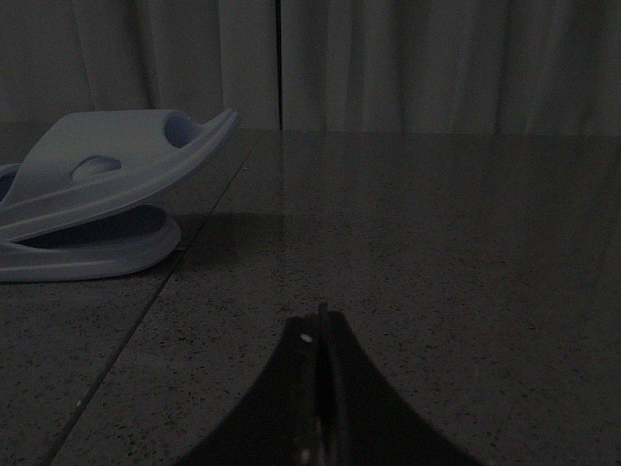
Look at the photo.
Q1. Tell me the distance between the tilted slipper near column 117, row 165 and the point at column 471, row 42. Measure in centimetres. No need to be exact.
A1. 55 centimetres

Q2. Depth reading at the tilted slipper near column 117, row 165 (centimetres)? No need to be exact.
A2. 31 centimetres

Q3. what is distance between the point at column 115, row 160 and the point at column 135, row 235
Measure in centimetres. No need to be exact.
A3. 6 centimetres

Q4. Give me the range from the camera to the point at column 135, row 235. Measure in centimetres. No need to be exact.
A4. 34 centimetres

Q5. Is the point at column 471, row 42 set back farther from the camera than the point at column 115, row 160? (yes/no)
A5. yes

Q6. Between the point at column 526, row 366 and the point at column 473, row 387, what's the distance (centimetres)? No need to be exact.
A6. 4 centimetres

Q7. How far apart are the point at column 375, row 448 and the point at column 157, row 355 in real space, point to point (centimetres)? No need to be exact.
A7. 22 centimetres

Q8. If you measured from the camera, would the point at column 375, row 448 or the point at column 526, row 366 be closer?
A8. the point at column 375, row 448

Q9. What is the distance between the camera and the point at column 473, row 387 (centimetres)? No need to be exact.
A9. 24 centimetres

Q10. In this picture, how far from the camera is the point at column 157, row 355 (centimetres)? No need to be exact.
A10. 26 centimetres

